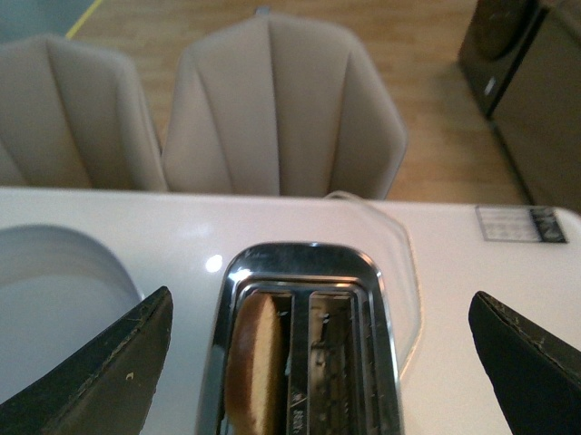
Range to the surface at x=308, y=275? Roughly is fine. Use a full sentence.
The surface at x=308, y=275 sits 13 in from the camera.
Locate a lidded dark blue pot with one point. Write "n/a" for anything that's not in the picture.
n/a
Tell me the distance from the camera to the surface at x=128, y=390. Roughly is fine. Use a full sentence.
The estimated depth of the surface at x=128, y=390 from the camera is 3 in.
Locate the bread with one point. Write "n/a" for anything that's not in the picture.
x=255, y=363
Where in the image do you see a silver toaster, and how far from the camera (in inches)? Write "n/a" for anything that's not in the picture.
x=304, y=344, 12 in
